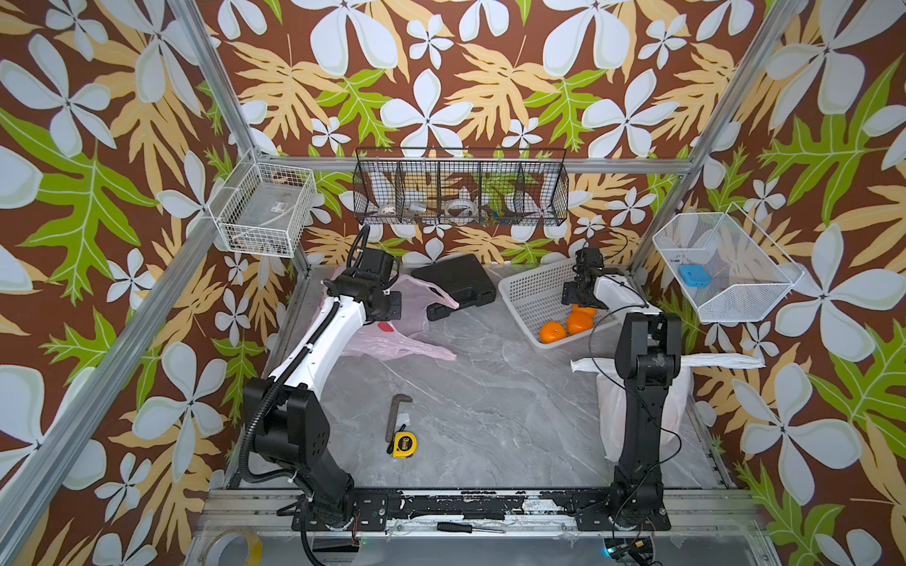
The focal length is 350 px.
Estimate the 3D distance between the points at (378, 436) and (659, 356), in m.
0.655
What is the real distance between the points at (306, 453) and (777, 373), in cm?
89.6
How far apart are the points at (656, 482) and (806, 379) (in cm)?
33.7
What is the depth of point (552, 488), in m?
0.797
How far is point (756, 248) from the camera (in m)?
0.747
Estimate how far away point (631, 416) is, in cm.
65.1
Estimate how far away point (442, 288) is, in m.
0.941
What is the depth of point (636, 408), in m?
0.641
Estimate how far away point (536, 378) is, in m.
0.966
